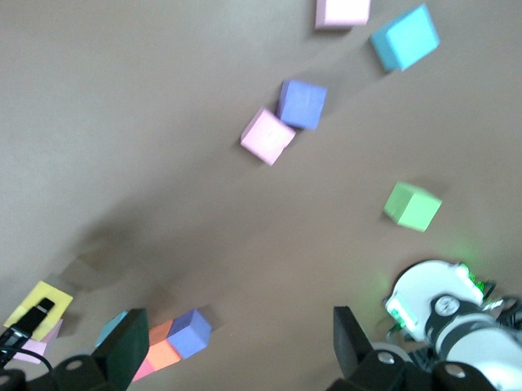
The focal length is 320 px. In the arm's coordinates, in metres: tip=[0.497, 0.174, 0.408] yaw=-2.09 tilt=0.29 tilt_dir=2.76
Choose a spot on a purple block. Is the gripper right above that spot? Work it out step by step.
Purple block: pixel (267, 136)
Spot straight below the gripper: (243, 146)
Gap right in the image: about 0.035 m
Gap up in the image: about 0.015 m
Image right, in the arm's axes = (cos(yaw), sin(yaw)) = (cos(-2.09), sin(-2.09)) = (-0.496, -0.868)
Image up, in the arm's axes = (-sin(yaw), cos(yaw)) = (0.868, -0.496)
Move = gap right * image right + gap up * image up = 0.035 * (-0.496, -0.868) + 0.015 * (0.868, -0.496) = (-0.004, -0.038) m
New position = tip + move = (0.497, 0.174) + (-0.004, -0.038) = (0.493, 0.136) m
Distance to move = sqrt((-0.004)^2 + (-0.038)^2) = 0.038 m
Lined up (within 0.02 m)? 0.038 >= 0.02, so no
